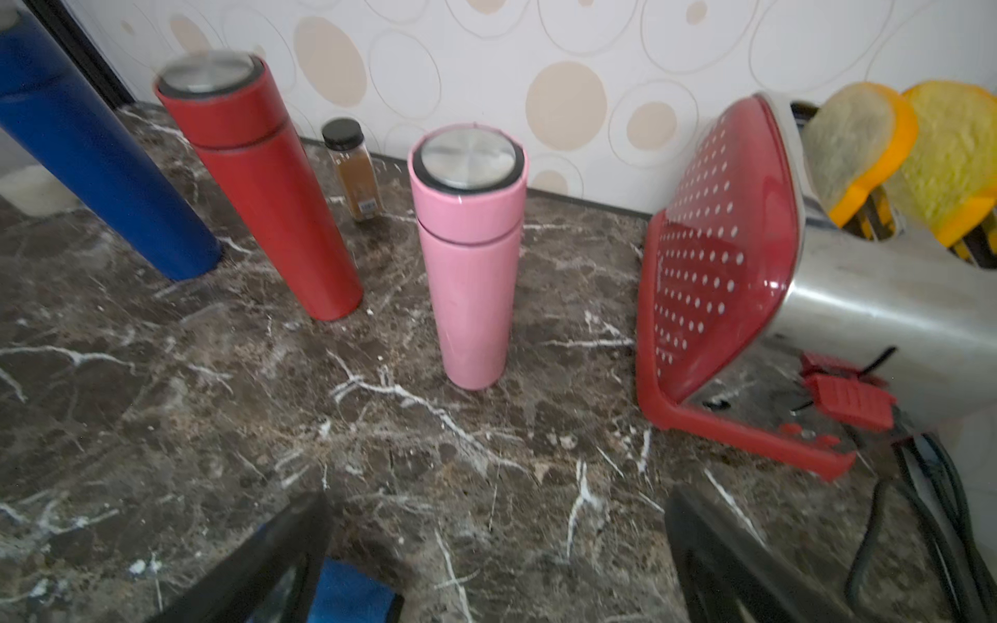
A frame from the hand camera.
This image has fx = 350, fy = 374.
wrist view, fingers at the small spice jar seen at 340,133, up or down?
Camera frame says up.

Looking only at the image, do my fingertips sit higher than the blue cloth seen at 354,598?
Yes.

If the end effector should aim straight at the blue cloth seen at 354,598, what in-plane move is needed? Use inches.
4 inches to the left and 7 inches down to line up with the blue cloth seen at 354,598.

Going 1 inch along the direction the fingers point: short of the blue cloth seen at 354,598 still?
Yes

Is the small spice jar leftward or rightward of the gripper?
The answer is left.

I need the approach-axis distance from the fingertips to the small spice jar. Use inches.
About 14 inches.

